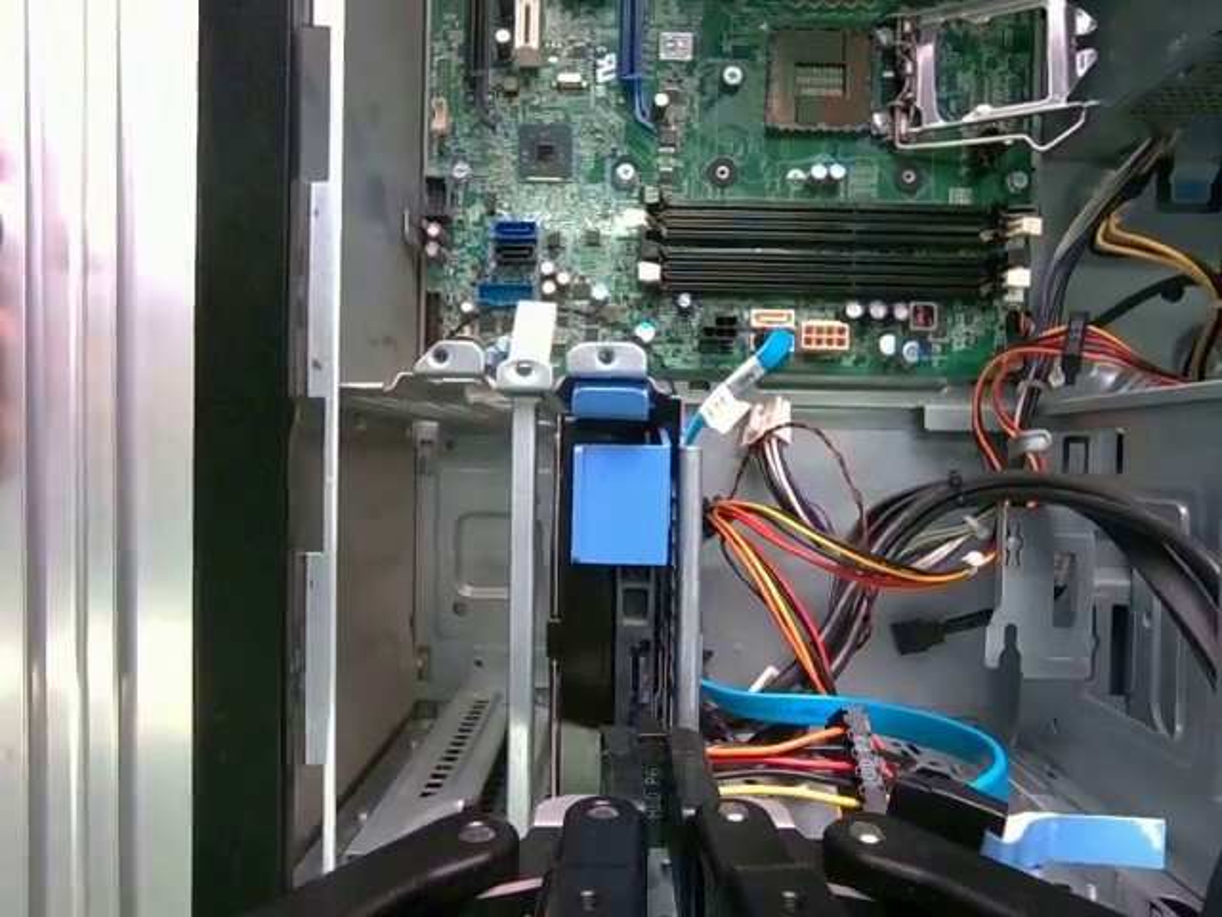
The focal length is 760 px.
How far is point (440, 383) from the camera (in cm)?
18.0
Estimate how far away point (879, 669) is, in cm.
32.2
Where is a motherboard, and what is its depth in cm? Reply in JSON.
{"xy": [676, 170], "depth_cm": 30.3}
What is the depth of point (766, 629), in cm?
31.9
